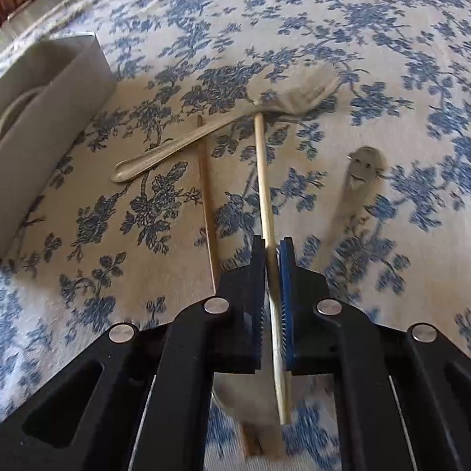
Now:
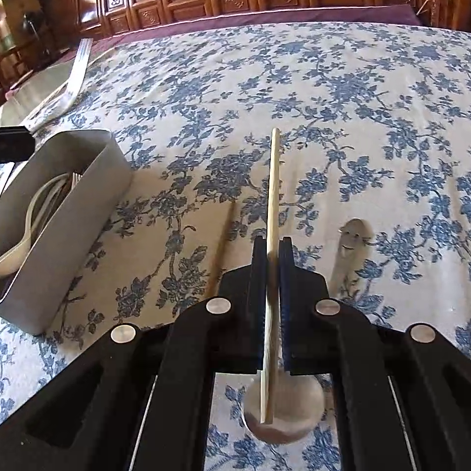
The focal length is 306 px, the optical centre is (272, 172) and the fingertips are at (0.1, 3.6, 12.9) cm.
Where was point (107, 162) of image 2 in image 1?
[85, 67]
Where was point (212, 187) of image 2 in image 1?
[202, 98]
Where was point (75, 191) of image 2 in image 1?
[43, 98]
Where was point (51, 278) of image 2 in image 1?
[10, 199]
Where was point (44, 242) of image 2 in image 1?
[3, 156]
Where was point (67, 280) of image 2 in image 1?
[28, 200]
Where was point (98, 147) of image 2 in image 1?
[78, 52]
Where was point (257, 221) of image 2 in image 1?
[250, 137]
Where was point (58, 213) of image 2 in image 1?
[20, 123]
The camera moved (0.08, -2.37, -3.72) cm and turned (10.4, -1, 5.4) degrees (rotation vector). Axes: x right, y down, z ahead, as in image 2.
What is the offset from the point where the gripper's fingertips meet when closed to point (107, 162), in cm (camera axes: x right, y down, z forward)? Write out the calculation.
In image 1: (85, 67)
Lens distortion: too large to triangulate
Estimated depth: about 25.4 cm
Right of the camera: about -15.2 cm
Down from the camera: about -0.9 cm
From the fingertips = (right, down, depth) - fingertips = (-15.2, -0.9, 25.4) - (0.1, 3.6, 12.9) = (-15.3, -4.5, 12.5) cm
Would closing now pinch that exact spot? no
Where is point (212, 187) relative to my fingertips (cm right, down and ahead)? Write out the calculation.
In image 1: (202, 98)
Lens distortion: too large to triangulate
Estimated depth: about 26.9 cm
Right of the camera = (x - centre x) * depth / focal length = (212 - 272) * 26.9 / 306 = -5.3 cm
Down from the camera = (y - centre y) * depth / focal length = (187 - 172) * 26.9 / 306 = 1.3 cm
From the fingertips = (right, down, depth) - fingertips = (-5.3, 1.3, 26.9) - (0.1, 3.6, 12.9) = (-5.4, -2.3, 14.0) cm
Would closing now pinch that exact spot? no
